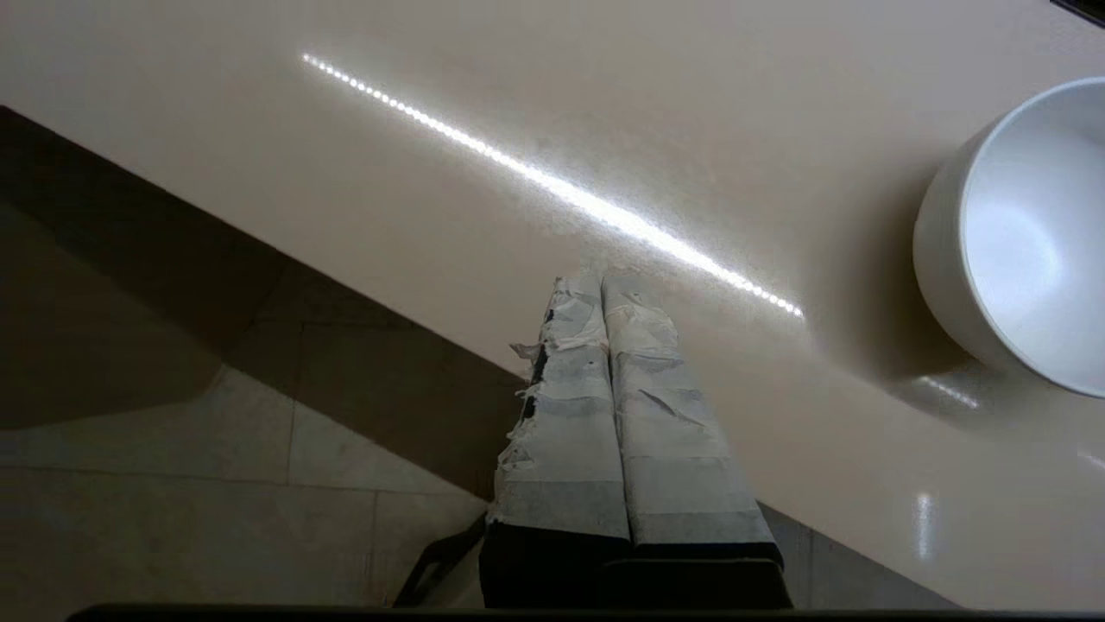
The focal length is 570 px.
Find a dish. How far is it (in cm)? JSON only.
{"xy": [1019, 233], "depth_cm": 24.1}
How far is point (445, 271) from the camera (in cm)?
25.1
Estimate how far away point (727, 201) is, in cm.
25.6
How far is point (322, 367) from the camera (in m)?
1.147
